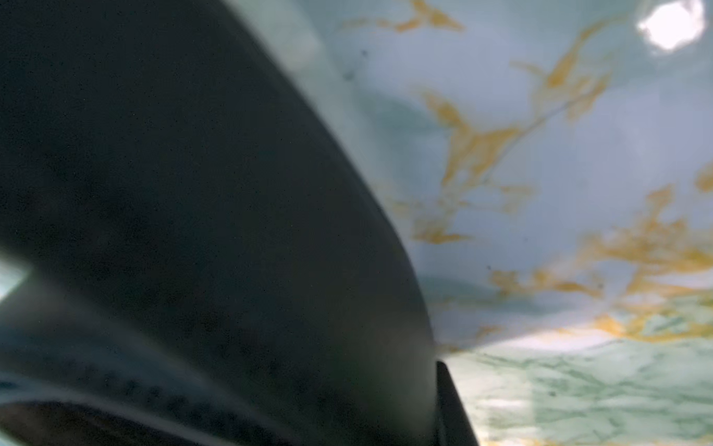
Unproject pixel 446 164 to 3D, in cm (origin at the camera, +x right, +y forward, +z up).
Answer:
(1.6, 6.0, 1.0)

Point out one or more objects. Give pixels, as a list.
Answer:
- coil (146,202)

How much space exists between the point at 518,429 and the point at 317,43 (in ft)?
0.417

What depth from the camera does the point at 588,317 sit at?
0.076m

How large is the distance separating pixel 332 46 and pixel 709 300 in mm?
84

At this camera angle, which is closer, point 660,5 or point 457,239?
point 660,5

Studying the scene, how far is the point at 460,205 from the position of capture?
0.065m

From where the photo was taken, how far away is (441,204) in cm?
6.6

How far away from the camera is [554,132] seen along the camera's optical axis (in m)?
0.051

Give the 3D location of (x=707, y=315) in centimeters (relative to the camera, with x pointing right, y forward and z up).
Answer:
(7.2, 6.6, -1.8)

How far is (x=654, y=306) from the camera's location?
6.8 centimetres

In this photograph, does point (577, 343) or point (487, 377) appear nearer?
point (577, 343)

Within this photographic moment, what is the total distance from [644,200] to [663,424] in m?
0.080

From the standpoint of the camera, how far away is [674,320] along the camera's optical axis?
69mm

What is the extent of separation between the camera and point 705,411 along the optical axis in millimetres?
87

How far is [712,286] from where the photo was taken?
2.40 inches

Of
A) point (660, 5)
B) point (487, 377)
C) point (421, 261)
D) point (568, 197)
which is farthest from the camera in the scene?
point (487, 377)
